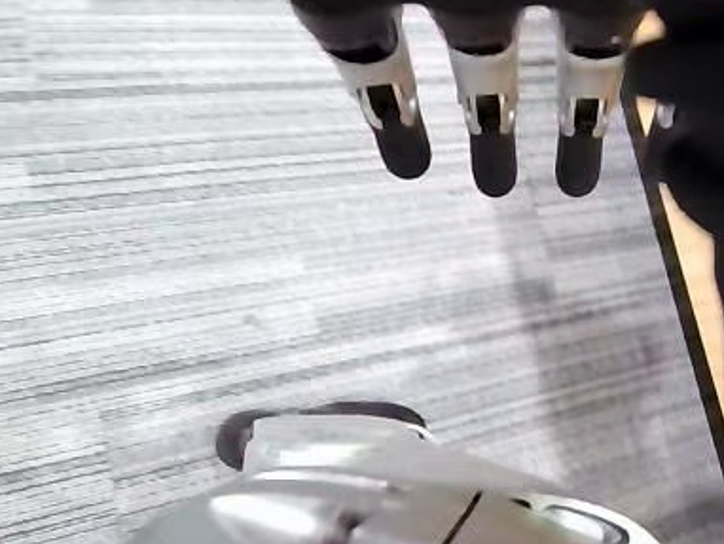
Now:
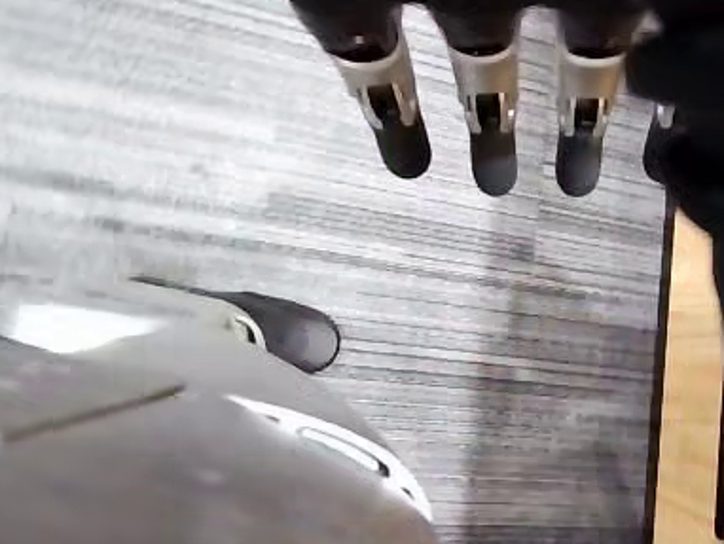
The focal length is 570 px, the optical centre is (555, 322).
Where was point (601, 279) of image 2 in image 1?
[618, 289]
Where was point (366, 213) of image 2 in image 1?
[405, 305]
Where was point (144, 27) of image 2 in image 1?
[157, 209]
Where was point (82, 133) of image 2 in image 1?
[138, 324]
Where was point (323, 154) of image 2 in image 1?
[350, 267]
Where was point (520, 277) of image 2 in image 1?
[551, 314]
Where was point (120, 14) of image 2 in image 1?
[131, 205]
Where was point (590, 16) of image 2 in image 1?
on the gripper
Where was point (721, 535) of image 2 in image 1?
out of view
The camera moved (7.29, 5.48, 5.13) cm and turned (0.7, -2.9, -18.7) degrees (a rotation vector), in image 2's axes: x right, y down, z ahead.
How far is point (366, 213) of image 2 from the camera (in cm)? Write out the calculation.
Match in image 1: (405, 305)
Lens distortion: small
Without the rotation = (405, 305) rotated by (-0.7, 2.9, 18.7) degrees = (447, 270)
Parallax in x = 447 − 366 = 81 px
Pixels from centre = 447 − 555 = -108 px
Depth = (focal length × move right − pixels from centre × move ahead) / parallax = (570 × 7.29 − (-108) × 5.13) / 81 = (4155.3 − (-554.04)) / 81 = 4709.34 / 81 = 58.1 cm
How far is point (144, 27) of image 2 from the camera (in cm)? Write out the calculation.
Match in image 1: (157, 209)
Lens distortion: small
Without the rotation = (157, 209) rotated by (-0.7, 2.9, 18.7) degrees = (253, 107)
Parallax in x = 253 − 144 = 109 px
Pixels from centre = 253 − 555 = -302 px
Depth = (focal length × move right − pixels from centre × move ahead) / parallax = (570 × 7.29 − (-302) × 5.13) / 109 = (4155.3 − (-1549.26)) / 109 = 5704.56 / 109 = 52.3 cm
